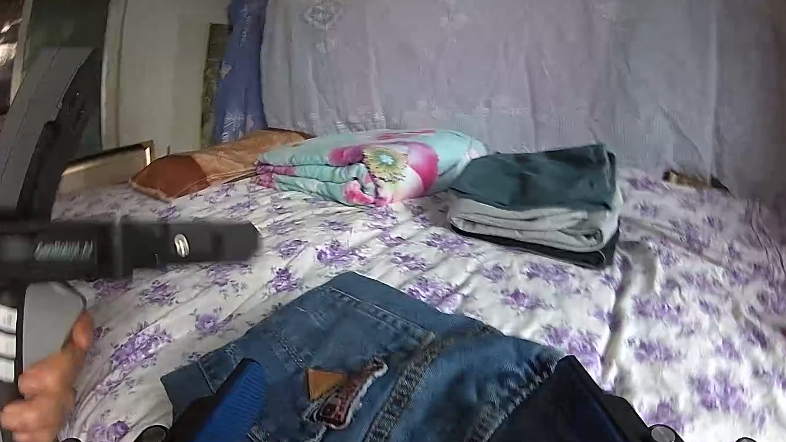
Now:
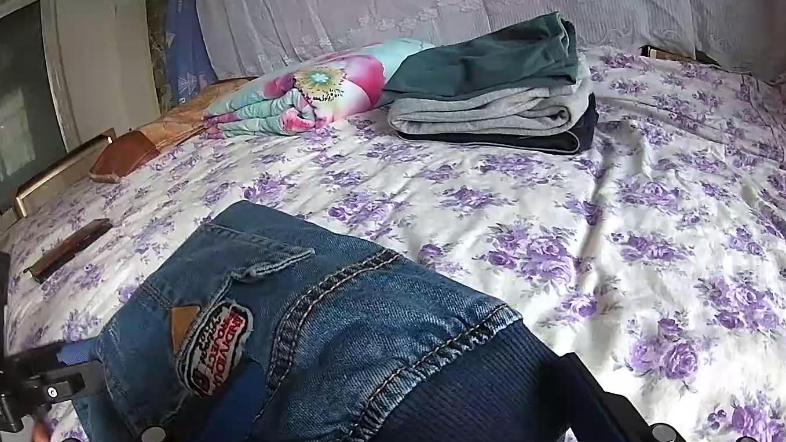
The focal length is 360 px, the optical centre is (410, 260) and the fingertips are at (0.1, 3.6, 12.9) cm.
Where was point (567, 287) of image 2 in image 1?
[596, 375]
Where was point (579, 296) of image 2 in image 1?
[604, 382]
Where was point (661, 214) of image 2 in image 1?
[665, 326]
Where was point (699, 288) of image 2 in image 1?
[689, 382]
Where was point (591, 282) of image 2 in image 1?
[612, 373]
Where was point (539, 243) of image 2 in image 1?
[577, 342]
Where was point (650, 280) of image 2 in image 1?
[654, 374]
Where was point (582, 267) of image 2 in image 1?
[606, 362]
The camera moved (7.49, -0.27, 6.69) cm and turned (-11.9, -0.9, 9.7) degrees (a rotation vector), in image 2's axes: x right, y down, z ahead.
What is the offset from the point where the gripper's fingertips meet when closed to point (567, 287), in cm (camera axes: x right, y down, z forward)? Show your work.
In image 1: (596, 375)
Lens distortion: too large to triangulate
Depth by eye ≈ 20.3 cm
Right of the camera ≈ 9.5 cm
Down from the camera ≈ 1.6 cm
From the fingertips = (right, down, depth) − fingertips = (9.5, 1.6, 20.3) − (0.1, 3.6, 12.9) = (9.4, -2.0, 7.4) cm
Between the fingers? no
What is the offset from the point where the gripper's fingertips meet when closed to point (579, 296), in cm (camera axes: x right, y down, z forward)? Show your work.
In image 1: (604, 382)
Lens distortion: too large to triangulate
Depth by eye ≈ 19.6 cm
Right of the camera ≈ 10.0 cm
Down from the camera ≈ 2.1 cm
From the fingertips = (right, down, depth) − fingertips = (10.0, 2.1, 19.6) − (0.1, 3.6, 12.9) = (9.9, -1.5, 6.7) cm
Between the fingers? no
